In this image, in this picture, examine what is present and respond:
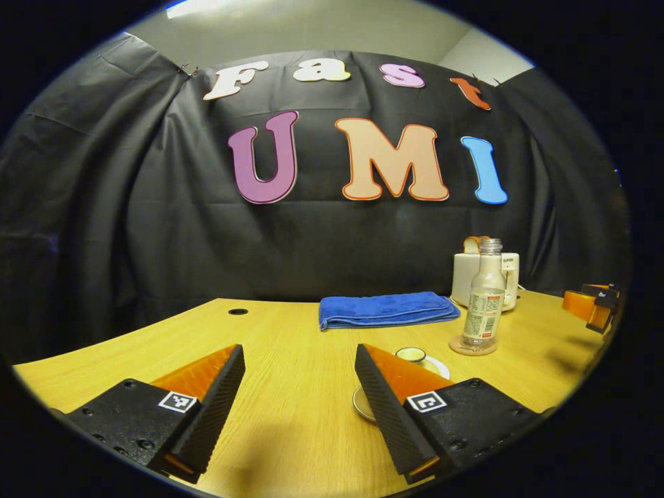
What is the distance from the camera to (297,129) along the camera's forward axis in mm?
615

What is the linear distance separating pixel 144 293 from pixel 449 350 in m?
0.783

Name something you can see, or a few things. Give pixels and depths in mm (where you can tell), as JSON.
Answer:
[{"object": "round coaster", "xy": [463, 350], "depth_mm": 271}, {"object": "white toaster", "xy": [470, 277]}, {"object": "folded blue cloth", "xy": [387, 308], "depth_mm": 514}]

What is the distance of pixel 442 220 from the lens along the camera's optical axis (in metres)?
0.628

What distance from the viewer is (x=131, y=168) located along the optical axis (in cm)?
42.2

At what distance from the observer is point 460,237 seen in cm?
62.9

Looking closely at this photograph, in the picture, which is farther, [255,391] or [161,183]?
[161,183]

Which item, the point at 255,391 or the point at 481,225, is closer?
the point at 255,391

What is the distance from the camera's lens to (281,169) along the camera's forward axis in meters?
0.580

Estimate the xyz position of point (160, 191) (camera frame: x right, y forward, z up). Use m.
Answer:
(-0.538, 0.527, 0.218)

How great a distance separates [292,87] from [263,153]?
374mm

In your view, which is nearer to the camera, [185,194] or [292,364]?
[292,364]

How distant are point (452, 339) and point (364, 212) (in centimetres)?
44.5

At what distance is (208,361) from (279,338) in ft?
0.982

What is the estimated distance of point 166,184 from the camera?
21.50 inches

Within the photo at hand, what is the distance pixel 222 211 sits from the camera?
635mm

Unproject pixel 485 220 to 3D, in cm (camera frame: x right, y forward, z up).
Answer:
(52.7, 61.3, 10.7)

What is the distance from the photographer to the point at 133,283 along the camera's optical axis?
0.453 metres
